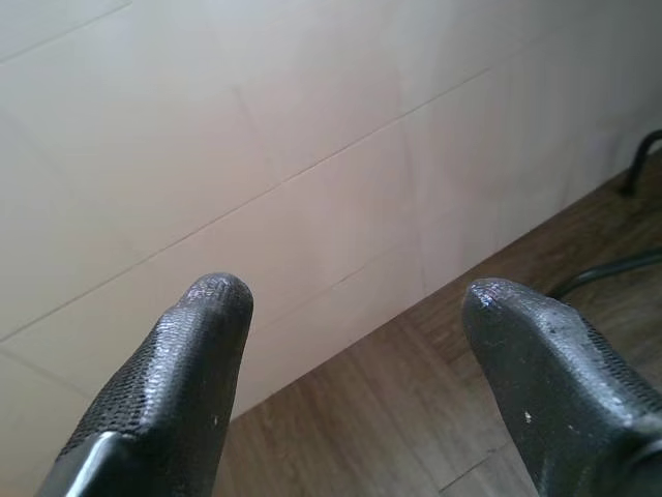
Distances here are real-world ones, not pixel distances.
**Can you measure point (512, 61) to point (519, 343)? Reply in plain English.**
In the real scene, point (512, 61) and point (519, 343) are separated by 636 mm, point to point.

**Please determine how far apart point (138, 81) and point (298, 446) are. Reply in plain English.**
The estimated distance from point (298, 446) to point (138, 81) is 661 mm.

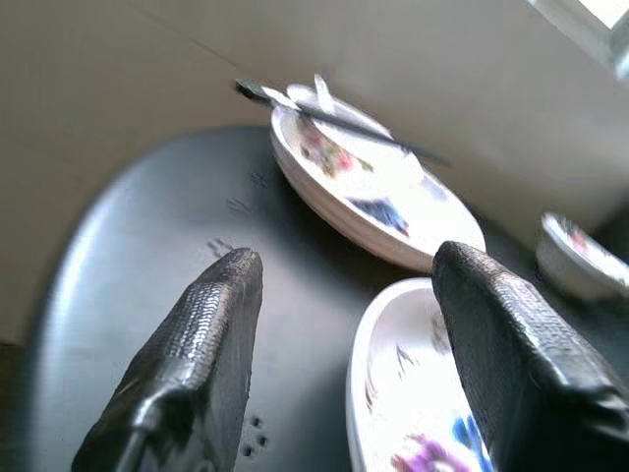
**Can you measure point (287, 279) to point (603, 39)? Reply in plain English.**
In the real scene, point (287, 279) and point (603, 39) are separated by 668 mm, point to point.

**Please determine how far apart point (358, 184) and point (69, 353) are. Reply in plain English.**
The estimated distance from point (69, 353) to point (358, 184) is 235 mm.

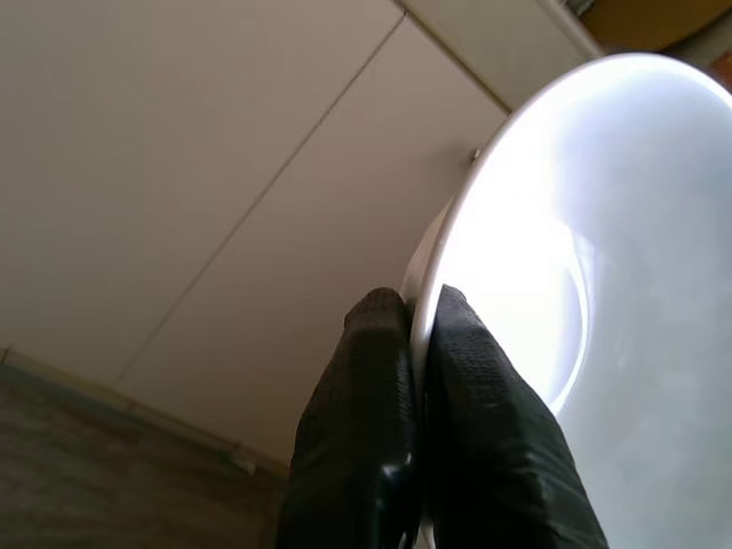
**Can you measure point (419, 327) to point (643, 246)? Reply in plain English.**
In the real scene, point (419, 327) and point (643, 246) are separated by 108 mm, point to point.

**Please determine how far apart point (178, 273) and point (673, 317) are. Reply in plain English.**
The estimated distance from point (673, 317) to point (178, 273) is 546 mm.

